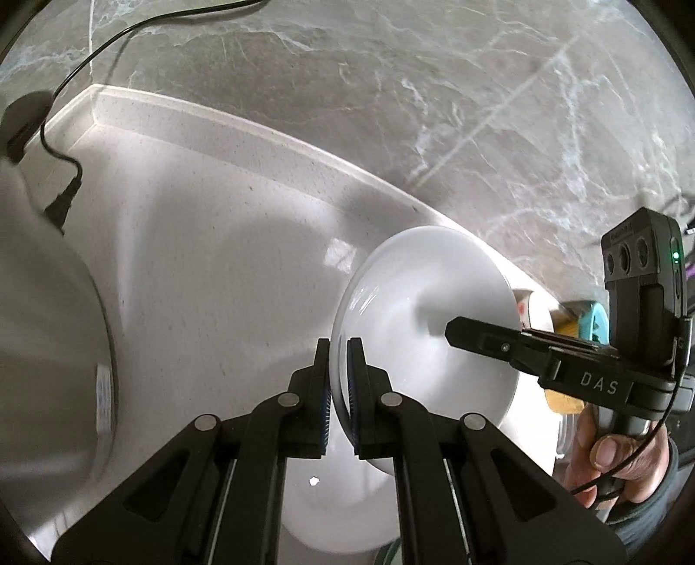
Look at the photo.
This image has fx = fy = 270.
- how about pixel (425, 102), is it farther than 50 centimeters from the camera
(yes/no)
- No
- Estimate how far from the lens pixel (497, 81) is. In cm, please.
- 16.3 centimeters
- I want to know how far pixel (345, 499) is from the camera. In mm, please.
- 188 millimeters
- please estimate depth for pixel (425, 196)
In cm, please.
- 32.0 centimeters
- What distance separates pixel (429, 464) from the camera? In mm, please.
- 52 millimeters
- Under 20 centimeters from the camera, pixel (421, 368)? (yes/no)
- Yes
